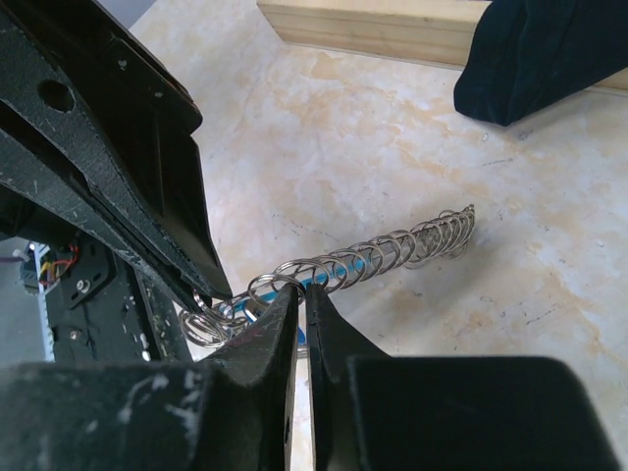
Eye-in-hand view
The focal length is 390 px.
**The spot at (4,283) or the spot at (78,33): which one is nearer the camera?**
That would be the spot at (78,33).

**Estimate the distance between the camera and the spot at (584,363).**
The depth is 21.0 centimetres.

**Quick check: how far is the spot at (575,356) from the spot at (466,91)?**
They're about 17.8 centimetres apart.

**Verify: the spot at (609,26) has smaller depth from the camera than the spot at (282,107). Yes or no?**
Yes.

